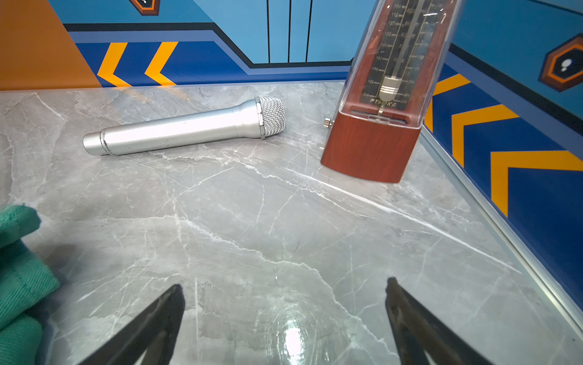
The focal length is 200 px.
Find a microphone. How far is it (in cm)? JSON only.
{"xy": [256, 119], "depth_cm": 25.0}
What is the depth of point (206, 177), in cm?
23.6
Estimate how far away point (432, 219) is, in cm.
20.9
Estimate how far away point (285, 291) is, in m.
0.165
